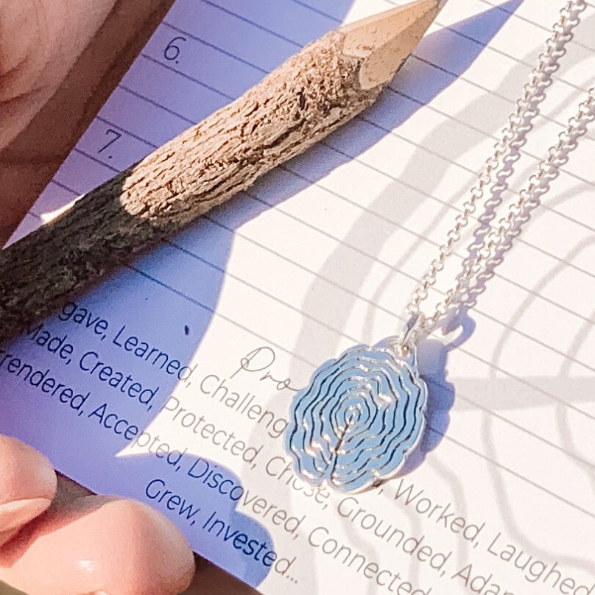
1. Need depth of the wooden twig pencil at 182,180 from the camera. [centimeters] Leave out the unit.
24.8
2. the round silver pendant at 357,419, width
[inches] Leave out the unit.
0.8
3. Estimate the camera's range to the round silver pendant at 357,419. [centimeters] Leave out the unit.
23.6
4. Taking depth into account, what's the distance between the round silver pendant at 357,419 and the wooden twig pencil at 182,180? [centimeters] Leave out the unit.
3.9
